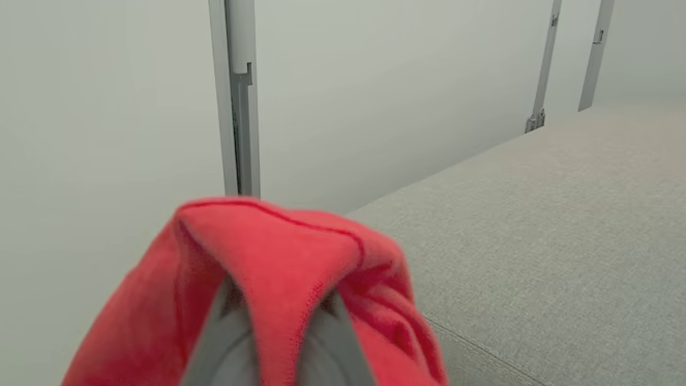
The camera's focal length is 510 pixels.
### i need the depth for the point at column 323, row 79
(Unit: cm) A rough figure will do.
87

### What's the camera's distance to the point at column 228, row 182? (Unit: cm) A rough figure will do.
78

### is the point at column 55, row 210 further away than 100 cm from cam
no

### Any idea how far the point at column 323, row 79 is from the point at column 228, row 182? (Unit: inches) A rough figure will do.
10

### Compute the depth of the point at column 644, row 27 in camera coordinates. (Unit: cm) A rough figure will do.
129

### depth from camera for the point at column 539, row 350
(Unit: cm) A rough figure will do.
42

